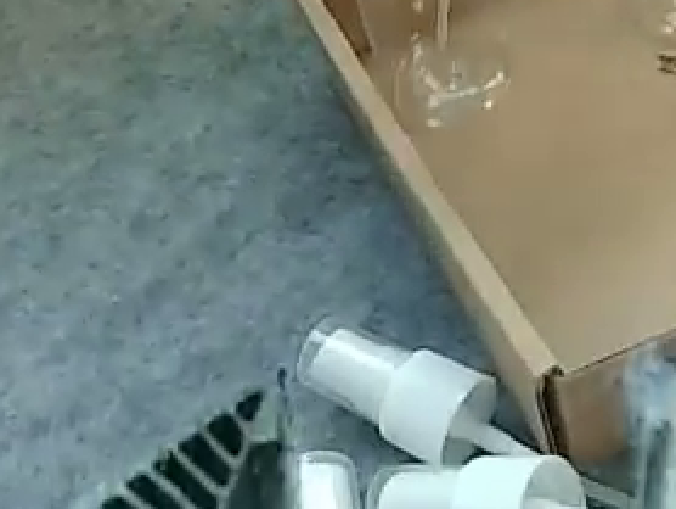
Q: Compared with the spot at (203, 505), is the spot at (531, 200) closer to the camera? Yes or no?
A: no
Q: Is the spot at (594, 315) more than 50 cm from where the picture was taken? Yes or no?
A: no
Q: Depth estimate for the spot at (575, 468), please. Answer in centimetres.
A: 23.1
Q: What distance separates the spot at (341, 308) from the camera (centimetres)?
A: 27.6
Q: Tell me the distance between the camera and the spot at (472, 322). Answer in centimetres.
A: 25.2
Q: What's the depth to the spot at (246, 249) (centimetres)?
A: 29.5
